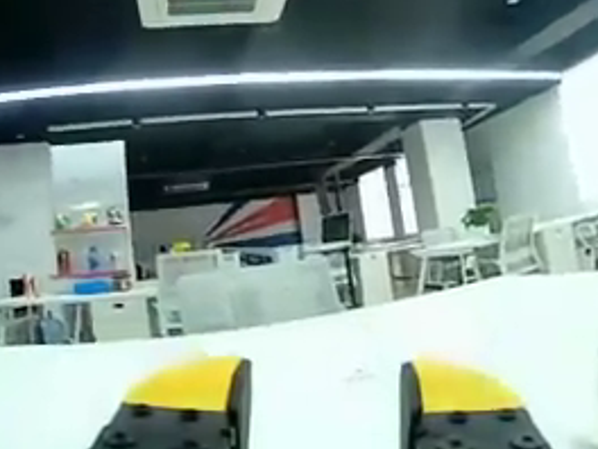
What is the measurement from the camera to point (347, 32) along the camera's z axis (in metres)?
3.79

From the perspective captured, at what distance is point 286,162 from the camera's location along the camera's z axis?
19.260ft

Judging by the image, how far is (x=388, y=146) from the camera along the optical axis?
6238 millimetres

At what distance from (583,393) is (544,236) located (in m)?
4.55

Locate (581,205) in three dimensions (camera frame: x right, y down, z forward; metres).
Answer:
(3.543, -0.117, 5.311)

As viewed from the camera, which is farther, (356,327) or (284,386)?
(356,327)

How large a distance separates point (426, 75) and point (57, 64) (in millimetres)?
3648

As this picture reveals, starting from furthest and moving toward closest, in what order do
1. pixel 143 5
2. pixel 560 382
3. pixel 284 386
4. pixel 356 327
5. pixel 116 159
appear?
1. pixel 116 159
2. pixel 143 5
3. pixel 356 327
4. pixel 284 386
5. pixel 560 382

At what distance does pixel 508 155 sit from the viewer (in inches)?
246.80

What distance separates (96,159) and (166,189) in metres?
1.35

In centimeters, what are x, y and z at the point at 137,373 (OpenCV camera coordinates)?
(-28.5, 27.3, 79.7)

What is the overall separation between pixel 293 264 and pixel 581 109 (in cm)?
532.6

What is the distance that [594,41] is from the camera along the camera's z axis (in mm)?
4491

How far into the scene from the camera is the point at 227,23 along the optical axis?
311.8 cm

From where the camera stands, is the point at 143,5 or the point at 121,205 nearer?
the point at 143,5

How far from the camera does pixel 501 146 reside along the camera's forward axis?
636.5 cm

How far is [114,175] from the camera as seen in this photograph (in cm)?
433.8

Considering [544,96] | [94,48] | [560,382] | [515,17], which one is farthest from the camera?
[544,96]

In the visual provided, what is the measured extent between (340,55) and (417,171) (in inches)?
93.82

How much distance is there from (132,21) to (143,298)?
6.628ft

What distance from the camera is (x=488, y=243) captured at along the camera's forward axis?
4.28 m

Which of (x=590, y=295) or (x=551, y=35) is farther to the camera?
(x=551, y=35)

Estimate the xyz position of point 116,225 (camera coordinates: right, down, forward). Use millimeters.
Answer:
(-1683, 52, 4231)
